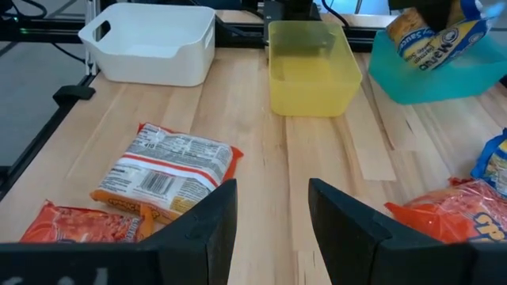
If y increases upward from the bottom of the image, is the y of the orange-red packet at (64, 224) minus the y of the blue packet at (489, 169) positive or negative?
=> negative
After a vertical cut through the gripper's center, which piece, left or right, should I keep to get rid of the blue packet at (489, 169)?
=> left
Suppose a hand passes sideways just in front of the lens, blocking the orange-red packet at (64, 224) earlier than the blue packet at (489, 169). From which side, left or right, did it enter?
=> left
